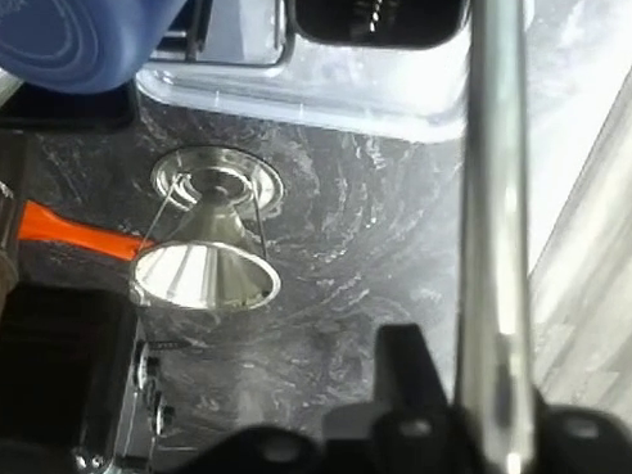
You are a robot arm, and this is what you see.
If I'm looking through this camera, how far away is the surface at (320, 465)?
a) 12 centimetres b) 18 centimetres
a

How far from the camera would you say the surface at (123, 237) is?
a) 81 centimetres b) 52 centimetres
a

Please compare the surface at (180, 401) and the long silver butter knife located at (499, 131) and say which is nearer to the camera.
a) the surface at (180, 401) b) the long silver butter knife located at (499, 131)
b

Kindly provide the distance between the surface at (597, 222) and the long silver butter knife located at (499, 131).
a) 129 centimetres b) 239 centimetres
b

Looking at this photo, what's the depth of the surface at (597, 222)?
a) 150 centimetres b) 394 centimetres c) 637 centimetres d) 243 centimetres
d

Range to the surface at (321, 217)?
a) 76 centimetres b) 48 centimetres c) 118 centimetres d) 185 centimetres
a

